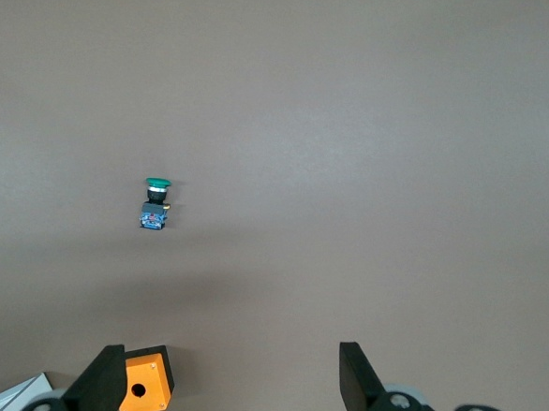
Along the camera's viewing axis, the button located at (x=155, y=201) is 0.569 m out.
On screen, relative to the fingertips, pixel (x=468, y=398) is lower.
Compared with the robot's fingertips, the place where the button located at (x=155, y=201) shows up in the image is higher.
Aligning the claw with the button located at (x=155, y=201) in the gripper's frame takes 0.144 m to the left and 0.037 m up.
